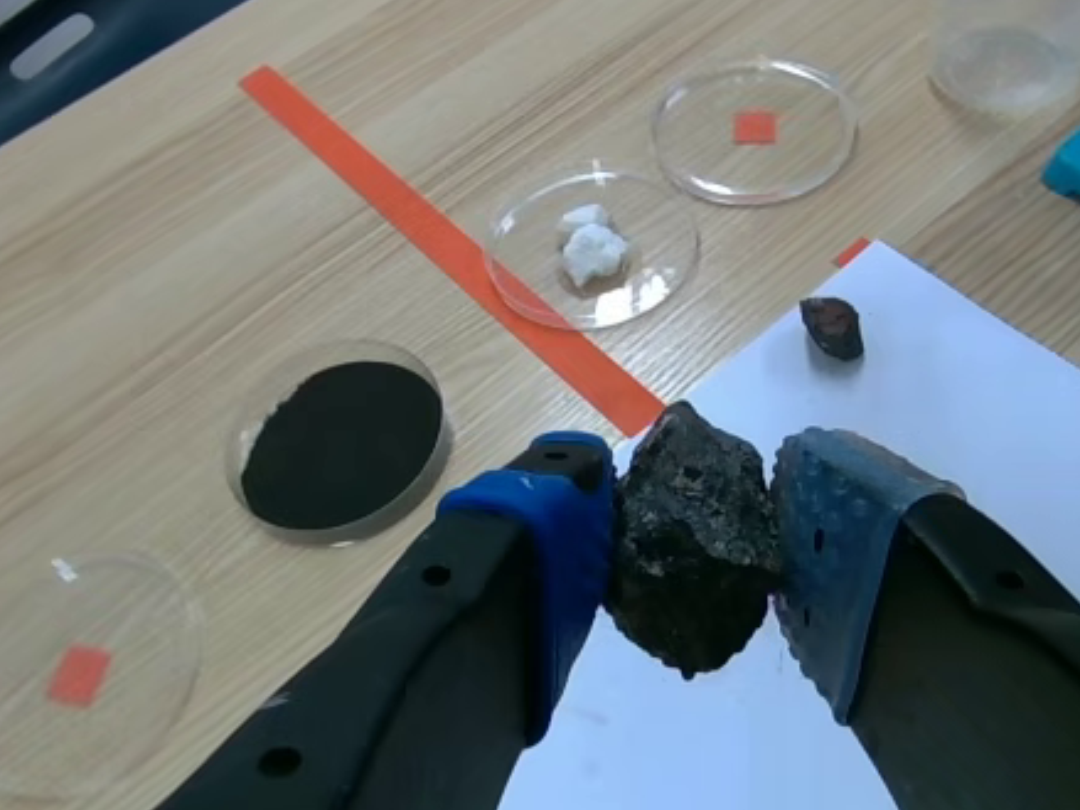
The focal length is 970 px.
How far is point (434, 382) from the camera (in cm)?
39.0
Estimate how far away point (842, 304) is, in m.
0.362
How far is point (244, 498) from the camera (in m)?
0.373
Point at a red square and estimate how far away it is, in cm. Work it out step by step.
Pixel: (75, 685)
Edges: (65, 705), (93, 647)
Apparent span = √((93 - 65)² + (705 - 647)²) = 64 px
Real span ≈ 2.2 cm
Depth = focal length × real span / apparent span = 970 × 2.2 / 64 = 33.3 cm
